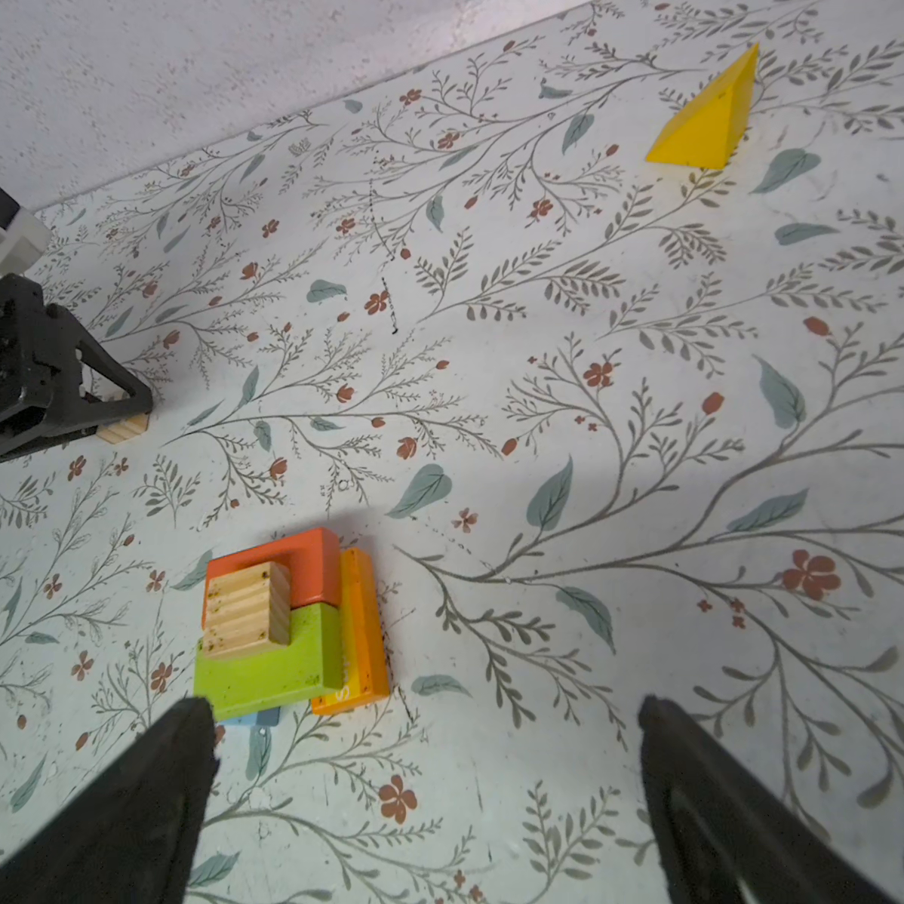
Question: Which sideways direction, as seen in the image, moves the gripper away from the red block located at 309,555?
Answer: right

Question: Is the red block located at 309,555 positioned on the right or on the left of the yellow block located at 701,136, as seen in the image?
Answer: left

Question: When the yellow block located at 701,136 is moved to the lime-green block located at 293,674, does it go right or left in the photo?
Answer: left

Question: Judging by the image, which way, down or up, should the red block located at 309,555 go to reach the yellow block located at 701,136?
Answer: up

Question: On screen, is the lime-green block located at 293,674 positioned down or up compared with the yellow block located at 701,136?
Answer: down

